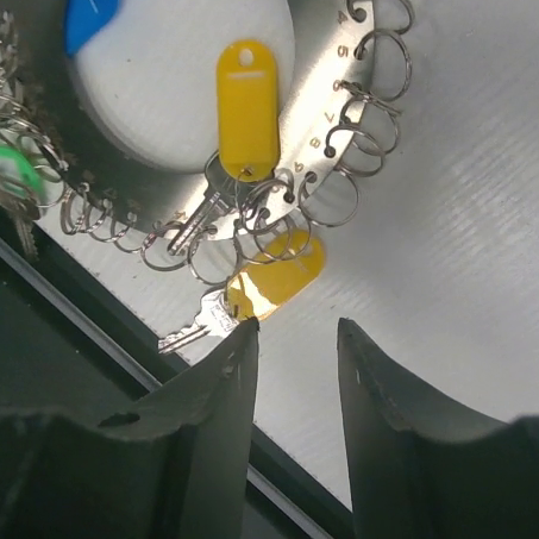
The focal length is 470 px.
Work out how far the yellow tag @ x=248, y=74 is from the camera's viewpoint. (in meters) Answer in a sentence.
The estimated depth of the yellow tag @ x=248, y=74 from the camera is 0.163 meters.
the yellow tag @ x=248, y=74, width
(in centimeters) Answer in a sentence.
The estimated width of the yellow tag @ x=248, y=74 is 2.2 centimeters.
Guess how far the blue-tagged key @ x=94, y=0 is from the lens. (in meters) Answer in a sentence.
Along the camera's viewing axis, the blue-tagged key @ x=94, y=0 is 0.164 meters out.
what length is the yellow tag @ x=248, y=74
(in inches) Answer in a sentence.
The object referred to as the yellow tag @ x=248, y=74 is roughly 1.9 inches long.
